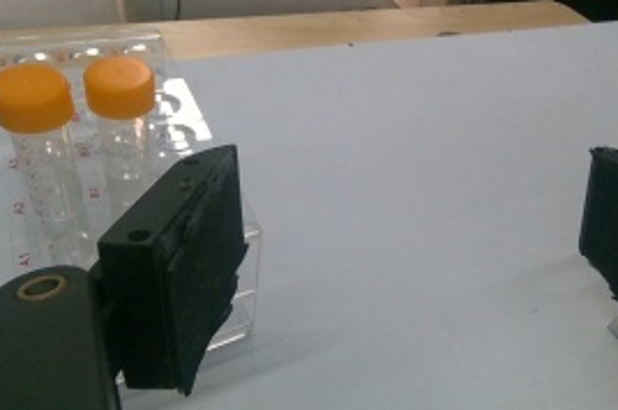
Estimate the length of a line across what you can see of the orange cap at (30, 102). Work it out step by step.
Physical size: about 2.1 cm
Edges: (20, 65), (39, 131)
Size in the image = sqrt((39 - 20)^2 + (131 - 65)^2) = 69 px
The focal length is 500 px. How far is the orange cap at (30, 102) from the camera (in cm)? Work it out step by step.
Depth = focal length * physical size / size in the image = 500 * 2.1 / 69 = 15.2 cm
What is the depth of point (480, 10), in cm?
63.0
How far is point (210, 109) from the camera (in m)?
0.350
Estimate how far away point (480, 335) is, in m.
0.255
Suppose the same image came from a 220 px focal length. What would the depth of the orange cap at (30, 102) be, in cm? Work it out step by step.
Depth = focal length * physical size / size in the image = 220 * 2.1 / 69 = 6.7 cm
